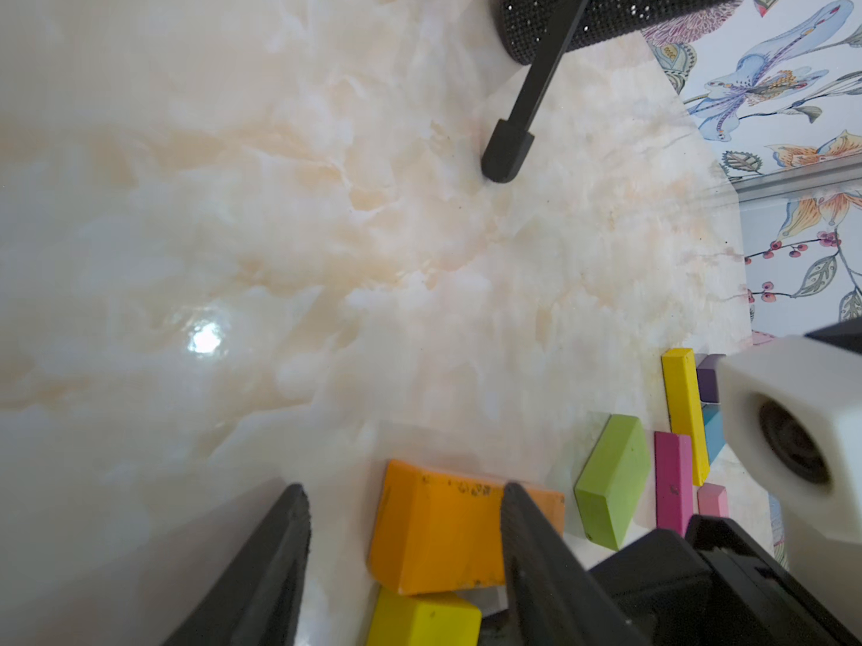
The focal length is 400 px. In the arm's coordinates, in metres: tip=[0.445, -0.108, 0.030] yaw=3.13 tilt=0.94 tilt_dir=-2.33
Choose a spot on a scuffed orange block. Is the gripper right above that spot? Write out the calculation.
Scuffed orange block: pixel (434, 528)
Where the gripper would land: (358, 489)
Error right in the image ~ 0.016 m
Error up in the image ~ -0.010 m
Image right, in the arm's axes = (cos(yaw), sin(yaw)) = (cos(3.13), sin(3.13)) = (-1.000, 0.012)
Image up, in the arm's axes = (-sin(yaw), cos(yaw)) = (-0.012, -1.000)
Move = error right * image right + error up * image up = 0.016 * (-1.000, 0.012) + (-0.010) * (-0.012, -1.000) = (-0.016, 0.010) m
Target = tip + move = (0.445, -0.108) + (-0.016, 0.010) = (0.429, -0.098) m
Distance to move = sqrt((-0.016)**2 + 0.010**2) = 0.019 m
Lined up (within 0.02 m)? 0.019 < 0.02, so yes
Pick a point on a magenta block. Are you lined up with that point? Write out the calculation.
Magenta block: pixel (673, 477)
Where the gripper would land: (358, 489)
Error right in the image ~ 0.249 m
Error up in the image ~ -0.041 m (measured in the arm's xy plane; from this camera angle, the point appears above the landing spot)
Image right, in the arm's axes = (cos(yaw), sin(yaw)) = (cos(3.13), sin(3.13)) = (-1.000, 0.012)
Image up, in the arm's axes = (-sin(yaw), cos(yaw)) = (-0.012, -1.000)
Move = error right * image right + error up * image up = 0.249 * (-1.000, 0.012) + (-0.041) * (-0.012, -1.000) = (-0.249, 0.044) m
Target = tip + move = (0.445, -0.108) + (-0.249, 0.044) = (0.196, -0.064) m
Distance to move = sqrt((-0.249)**2 + 0.044**2) = 0.253 m
Lined up (within 0.02 m)? 0.253 >= 0.02, so no
